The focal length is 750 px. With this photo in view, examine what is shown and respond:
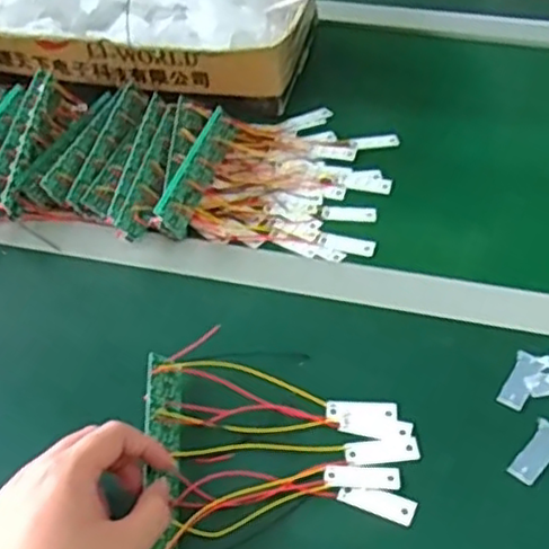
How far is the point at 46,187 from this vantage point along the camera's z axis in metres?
0.642

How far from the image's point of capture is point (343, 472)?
47.3 centimetres

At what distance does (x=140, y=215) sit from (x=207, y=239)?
5.9 centimetres

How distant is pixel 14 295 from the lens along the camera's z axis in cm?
57.5

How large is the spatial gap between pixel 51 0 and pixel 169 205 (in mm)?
302

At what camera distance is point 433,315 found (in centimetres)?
57.8

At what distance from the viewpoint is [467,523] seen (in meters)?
0.445

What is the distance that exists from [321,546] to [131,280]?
0.254 m

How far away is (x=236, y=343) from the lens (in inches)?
21.14

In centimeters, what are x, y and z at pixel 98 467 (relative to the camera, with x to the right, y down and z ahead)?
(-9.8, 10.7, 41.4)

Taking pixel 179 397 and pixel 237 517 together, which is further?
pixel 179 397

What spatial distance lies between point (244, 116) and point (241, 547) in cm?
44.3

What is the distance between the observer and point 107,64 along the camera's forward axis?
76.2cm

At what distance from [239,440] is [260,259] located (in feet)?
0.576

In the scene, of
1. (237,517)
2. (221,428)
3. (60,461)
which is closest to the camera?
(60,461)

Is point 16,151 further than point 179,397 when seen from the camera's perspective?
Yes

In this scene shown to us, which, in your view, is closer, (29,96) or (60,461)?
(60,461)

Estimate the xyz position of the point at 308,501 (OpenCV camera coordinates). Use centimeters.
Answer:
(2.1, 14.1, 46.1)

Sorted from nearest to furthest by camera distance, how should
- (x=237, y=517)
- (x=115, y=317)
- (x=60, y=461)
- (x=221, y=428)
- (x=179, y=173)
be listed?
(x=60, y=461)
(x=237, y=517)
(x=221, y=428)
(x=115, y=317)
(x=179, y=173)

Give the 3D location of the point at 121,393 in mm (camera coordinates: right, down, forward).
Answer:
(-102, 80, 498)

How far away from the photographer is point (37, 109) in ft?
2.319

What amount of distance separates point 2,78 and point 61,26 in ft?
0.278

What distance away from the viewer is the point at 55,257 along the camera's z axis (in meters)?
0.619
